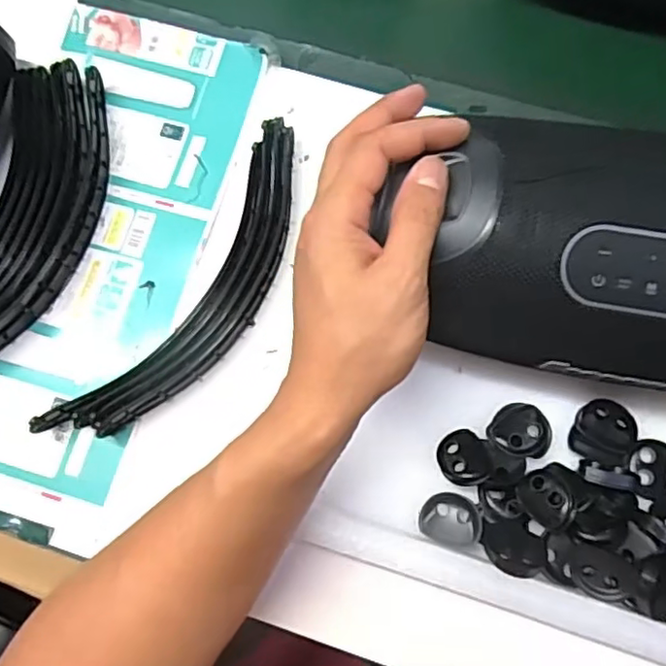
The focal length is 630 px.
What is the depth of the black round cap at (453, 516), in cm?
37.2
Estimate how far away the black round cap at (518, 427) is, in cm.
38.1
